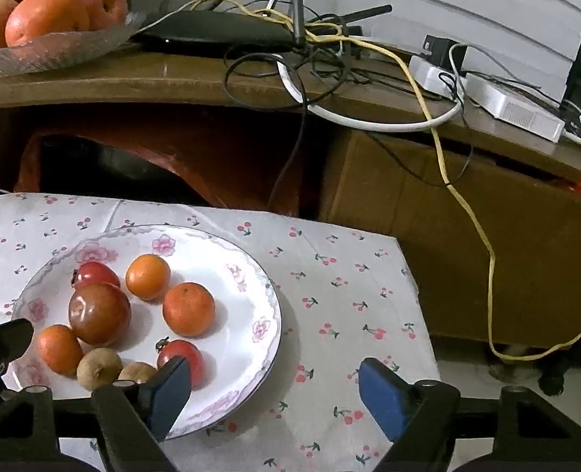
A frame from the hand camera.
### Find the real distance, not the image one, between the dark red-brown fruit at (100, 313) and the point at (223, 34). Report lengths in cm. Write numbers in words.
Thirty-five centimetres

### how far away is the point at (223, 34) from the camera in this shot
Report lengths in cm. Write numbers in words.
Forty-two centimetres

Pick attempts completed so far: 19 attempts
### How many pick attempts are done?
19 attempts have been completed so far.

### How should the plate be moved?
Keep it level and support it firmly so nothing rolls off.

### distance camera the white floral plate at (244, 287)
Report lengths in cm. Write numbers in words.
Twenty-eight centimetres

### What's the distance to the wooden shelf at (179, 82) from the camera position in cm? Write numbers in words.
Thirty-two centimetres

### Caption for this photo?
Fruit on a floral-patterned plate

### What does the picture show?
A plate of small round fruits sits on a flower-patterned surface in front of a wooden shelf with cables, with black gripper fingers in the foreground.

